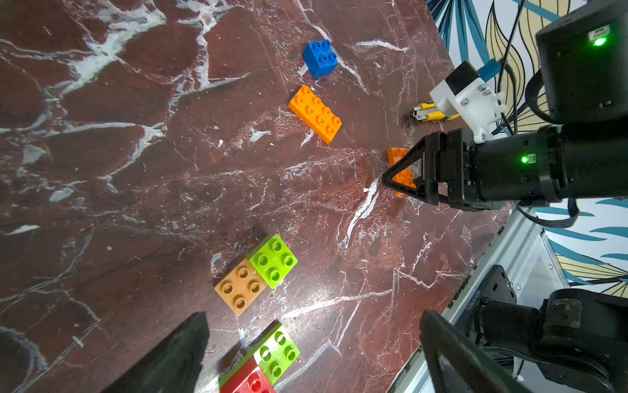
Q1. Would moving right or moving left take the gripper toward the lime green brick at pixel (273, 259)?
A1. Left.

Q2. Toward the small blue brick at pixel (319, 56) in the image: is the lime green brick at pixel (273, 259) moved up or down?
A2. Up.

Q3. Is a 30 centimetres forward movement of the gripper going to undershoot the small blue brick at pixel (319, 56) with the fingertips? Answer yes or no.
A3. No.

